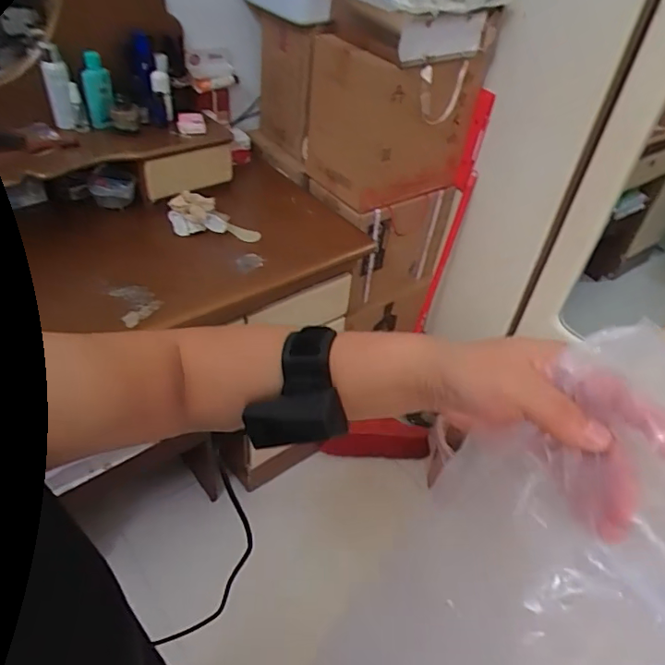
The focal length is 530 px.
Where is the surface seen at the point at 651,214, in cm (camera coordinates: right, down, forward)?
(147.1, -54.3, 243.1)

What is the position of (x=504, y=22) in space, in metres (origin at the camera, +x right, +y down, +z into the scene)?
(0.354, -0.637, 1.085)

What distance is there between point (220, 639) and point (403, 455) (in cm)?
72.9

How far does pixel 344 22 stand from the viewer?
1.030 metres

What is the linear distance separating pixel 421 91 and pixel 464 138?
0.243 m

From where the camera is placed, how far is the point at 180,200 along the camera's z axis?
1.112 m

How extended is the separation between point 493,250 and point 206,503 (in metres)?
1.139

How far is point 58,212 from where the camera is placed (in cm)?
115.6

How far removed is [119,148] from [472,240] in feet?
3.361

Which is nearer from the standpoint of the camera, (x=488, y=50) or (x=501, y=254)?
(x=488, y=50)

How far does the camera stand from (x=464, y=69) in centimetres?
109.7

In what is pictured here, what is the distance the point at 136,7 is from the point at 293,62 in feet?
1.110

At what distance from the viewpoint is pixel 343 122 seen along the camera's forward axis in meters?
1.217

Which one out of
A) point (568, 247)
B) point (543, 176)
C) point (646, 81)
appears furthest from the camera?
point (543, 176)

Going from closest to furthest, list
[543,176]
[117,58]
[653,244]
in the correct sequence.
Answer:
[117,58] → [543,176] → [653,244]

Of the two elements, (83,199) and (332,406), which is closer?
(332,406)

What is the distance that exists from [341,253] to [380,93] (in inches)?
12.84

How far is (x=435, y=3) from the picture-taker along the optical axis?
980 millimetres

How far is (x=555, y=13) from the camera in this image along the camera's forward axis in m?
1.077

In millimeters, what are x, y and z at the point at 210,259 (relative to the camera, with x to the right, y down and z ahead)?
(-254, -150, 1094)

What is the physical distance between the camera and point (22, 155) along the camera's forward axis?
1024 mm

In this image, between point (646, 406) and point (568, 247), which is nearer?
point (646, 406)

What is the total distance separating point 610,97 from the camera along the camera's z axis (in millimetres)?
1068
